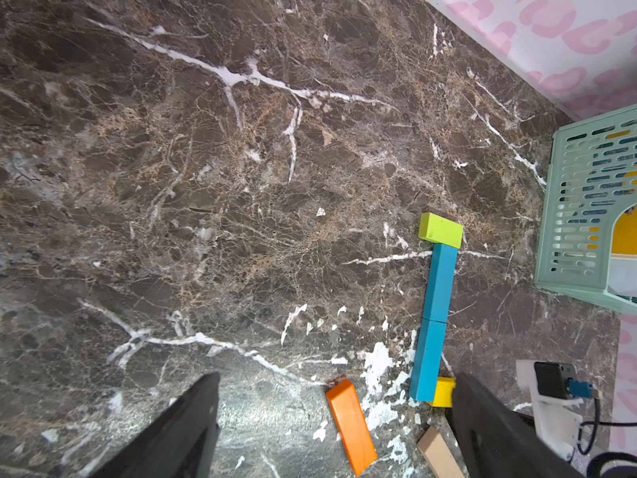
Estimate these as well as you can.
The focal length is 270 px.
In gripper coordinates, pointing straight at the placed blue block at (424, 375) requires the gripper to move down.
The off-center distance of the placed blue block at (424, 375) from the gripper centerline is 10.5 centimetres to the right.
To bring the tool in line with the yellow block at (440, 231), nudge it right.
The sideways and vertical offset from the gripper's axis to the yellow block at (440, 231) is 12.8 centimetres to the right and 5.5 centimetres down.
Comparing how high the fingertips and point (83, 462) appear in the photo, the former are higher.
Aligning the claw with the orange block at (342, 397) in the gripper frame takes 0.5 centimetres to the right and 17.7 centimetres down.
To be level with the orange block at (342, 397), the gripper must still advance 11.8 centimetres.
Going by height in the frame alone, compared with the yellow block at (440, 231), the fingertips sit lower.
